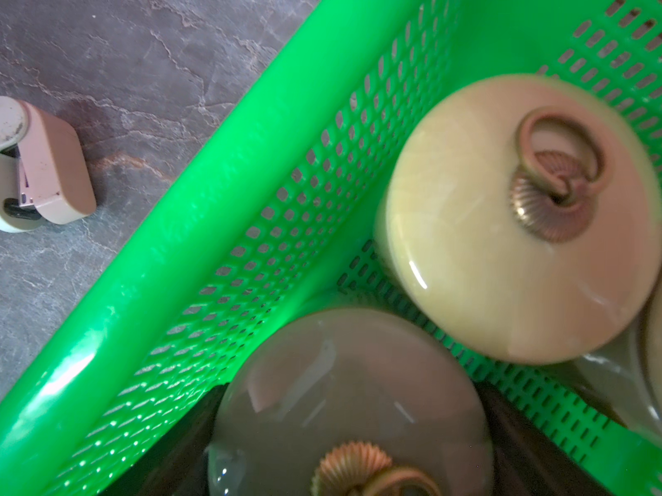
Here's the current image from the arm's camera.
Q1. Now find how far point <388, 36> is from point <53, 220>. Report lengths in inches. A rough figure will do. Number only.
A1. 8

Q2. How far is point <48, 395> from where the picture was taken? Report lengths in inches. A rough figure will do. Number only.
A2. 3

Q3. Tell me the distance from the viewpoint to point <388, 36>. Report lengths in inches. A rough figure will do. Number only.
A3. 3

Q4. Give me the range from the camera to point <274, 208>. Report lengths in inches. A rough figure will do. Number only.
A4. 4

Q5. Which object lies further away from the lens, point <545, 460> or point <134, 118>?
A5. point <134, 118>

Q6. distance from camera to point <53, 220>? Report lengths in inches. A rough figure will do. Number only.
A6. 7

